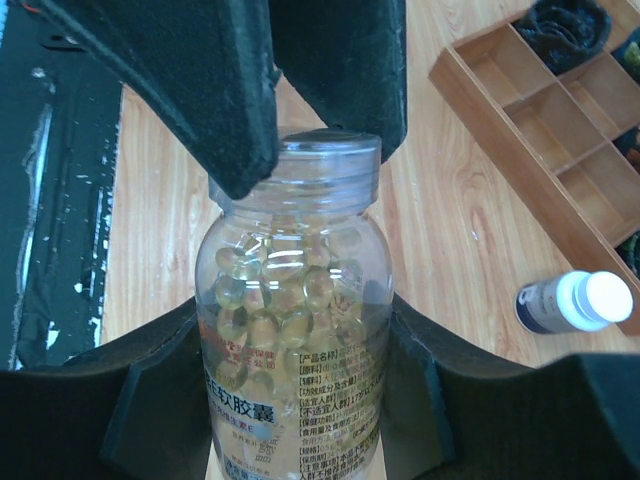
* **line length the surface at (120, 46) to the surface at (296, 402):** 0.079 m.
* **line length the surface at (390, 402) to the surface at (324, 183):** 0.061 m.
* **line length the surface at (176, 324) to the surface at (416, 243):** 0.317 m.
* **the surface at (120, 46) distance from lens:** 0.066 m.
